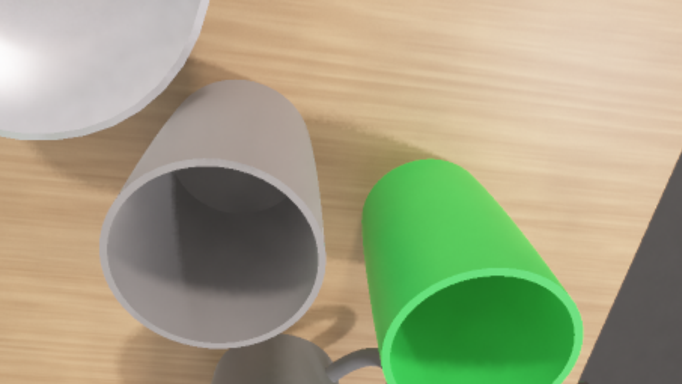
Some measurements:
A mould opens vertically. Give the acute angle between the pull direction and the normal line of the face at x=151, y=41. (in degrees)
49
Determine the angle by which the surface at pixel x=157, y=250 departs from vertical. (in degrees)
1
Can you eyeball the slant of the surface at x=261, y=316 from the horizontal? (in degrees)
90
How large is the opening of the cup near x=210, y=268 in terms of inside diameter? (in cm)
7.0
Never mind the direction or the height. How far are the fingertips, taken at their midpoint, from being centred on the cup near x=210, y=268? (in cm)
3.7
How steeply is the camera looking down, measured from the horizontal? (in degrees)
63
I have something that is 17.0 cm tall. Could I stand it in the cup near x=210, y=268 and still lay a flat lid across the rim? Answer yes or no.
No.
